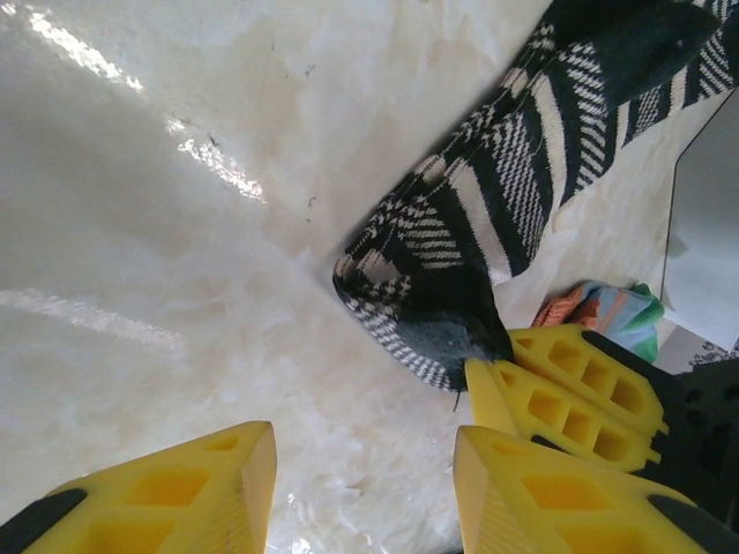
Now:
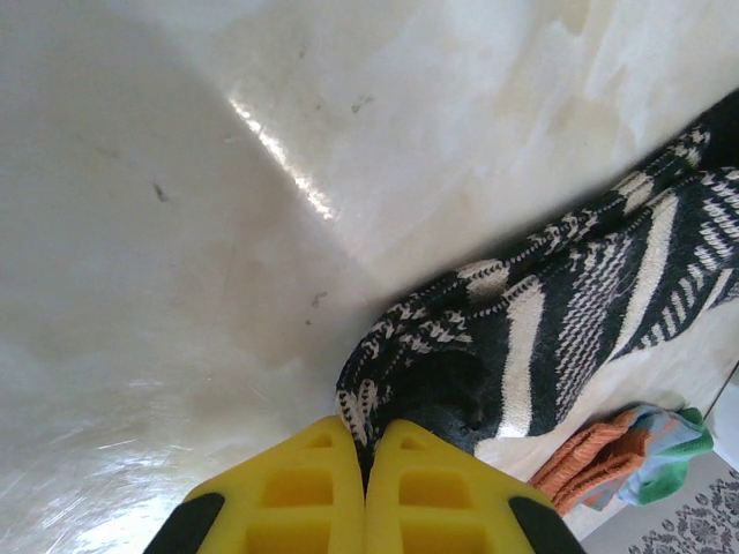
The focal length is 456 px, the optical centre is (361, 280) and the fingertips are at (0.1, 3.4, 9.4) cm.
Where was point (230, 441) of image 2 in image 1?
[276, 319]
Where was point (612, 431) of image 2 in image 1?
[565, 302]
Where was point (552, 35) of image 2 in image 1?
[411, 6]
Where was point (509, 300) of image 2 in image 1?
[448, 176]
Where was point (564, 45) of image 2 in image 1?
[420, 10]
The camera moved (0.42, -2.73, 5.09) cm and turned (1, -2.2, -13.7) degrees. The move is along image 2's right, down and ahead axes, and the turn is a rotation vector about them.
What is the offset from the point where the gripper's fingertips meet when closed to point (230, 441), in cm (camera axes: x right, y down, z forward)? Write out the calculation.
In image 1: (276, 319)
Lens distortion: small
With the camera's turn undone = (276, 319) rotated by (-1, 2.2, 13.7) degrees = (286, 308)
Disparity in y = 308 − 441 = -133 px
Pixels from centre = 308 − 280 = 28 px
Depth = (focal length × move down − pixels from centre × move ahead) ÷ disparity = (456 × (-2.73) − 28 × 5.09) ÷ (-133) = (-1244.88 − 142.52) ÷ (-133) = -1387.4 ÷ (-133) = 10.4 cm
Right of the camera = (x − centre x) × depth ÷ focal length = (230 − 361) × 10.4 ÷ 456 = -3.0 cm
Down from the camera = (y − centre y) × depth ÷ focal length = (441 − 280) × 10.4 ÷ 456 = 3.7 cm
Offset = (right, down, depth) − fingertips = (-3.0, 3.7, 10.4) − (0.1, 3.4, 9.4) = (-3.1, 0.3, 1.0) cm
Between the fingers? maybe
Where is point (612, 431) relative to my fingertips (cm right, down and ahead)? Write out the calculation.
In image 1: (565, 302)
Lens distortion: small
With the camera's turn undone = (565, 302) rotated by (-1, 2.2, 13.7) degrees = (574, 361)
Disparity in y = 361 − 431 = -70 px
Pixels from centre = 361 − 280 = 81 px
Depth = (focal length × move down − pixels from centre × move ahead) ÷ disparity = (456 × (-2.73) − 81 × 5.09) ÷ (-70) = (-1244.88 − 412.29) ÷ (-70) = -1657.17 ÷ (-70) = 23.7 cm
Right of the camera = (x − centre x) × depth ÷ focal length = (612 − 361) × 23.7 ÷ 456 = 13.0 cm
Down from the camera = (y − centre y) × depth ÷ focal length = (431 − 280) × 23.7 ÷ 456 = 7.8 cm
Offset = (right, down, depth) − fingertips = (13.0, 7.8, 23.7) − (0.1, 3.4, 9.4) = (12.9, 4.4, 14.3) cm
Between the fingers? no
